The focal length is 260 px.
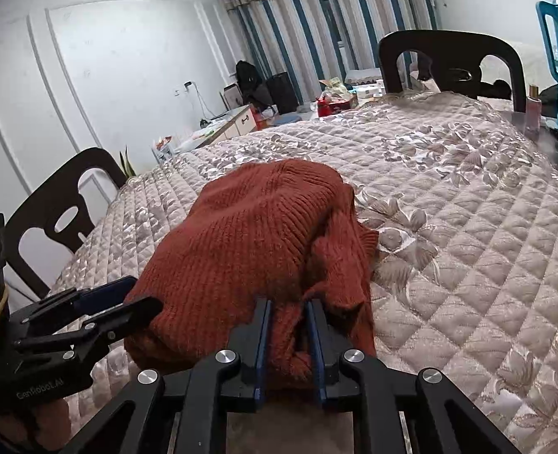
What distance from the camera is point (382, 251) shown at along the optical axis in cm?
19.3

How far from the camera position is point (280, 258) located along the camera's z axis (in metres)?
0.13

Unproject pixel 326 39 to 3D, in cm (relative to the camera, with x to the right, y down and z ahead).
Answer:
(69.9, -294.5, 317.2)

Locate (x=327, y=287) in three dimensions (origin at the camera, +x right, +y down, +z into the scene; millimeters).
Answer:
(22, 28, 114)

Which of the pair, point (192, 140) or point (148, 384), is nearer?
point (148, 384)

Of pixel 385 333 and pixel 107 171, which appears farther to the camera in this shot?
pixel 107 171

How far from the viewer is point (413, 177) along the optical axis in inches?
10.12

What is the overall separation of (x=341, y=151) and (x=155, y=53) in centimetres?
258.4

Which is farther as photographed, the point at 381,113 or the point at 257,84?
the point at 257,84

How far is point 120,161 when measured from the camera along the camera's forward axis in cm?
159.4

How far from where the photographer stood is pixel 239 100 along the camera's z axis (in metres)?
3.36

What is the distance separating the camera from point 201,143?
6.646 ft

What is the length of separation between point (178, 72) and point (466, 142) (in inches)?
111.02

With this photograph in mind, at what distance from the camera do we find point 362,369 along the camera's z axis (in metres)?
0.07

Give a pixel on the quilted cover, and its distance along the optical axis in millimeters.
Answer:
(477, 214), 185 millimeters

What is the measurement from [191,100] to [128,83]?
2.914ft

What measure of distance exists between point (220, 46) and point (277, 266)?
400.3 cm

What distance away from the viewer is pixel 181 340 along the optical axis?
121mm
